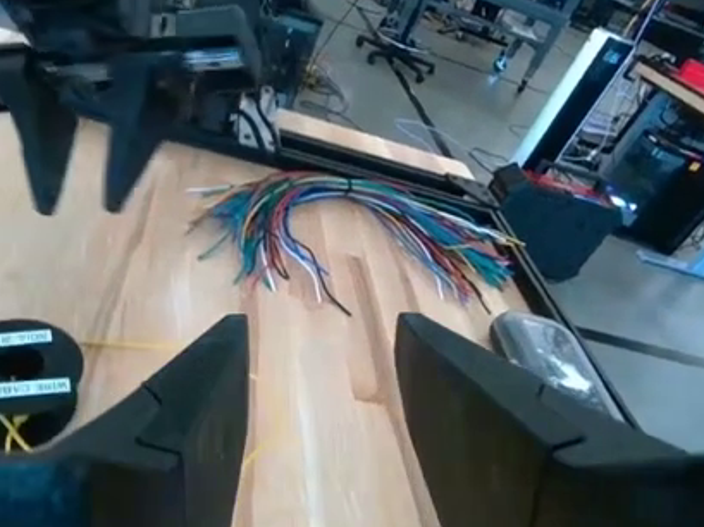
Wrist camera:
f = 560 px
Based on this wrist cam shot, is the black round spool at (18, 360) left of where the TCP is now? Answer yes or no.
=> yes
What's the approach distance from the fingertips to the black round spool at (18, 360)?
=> 0.169 m
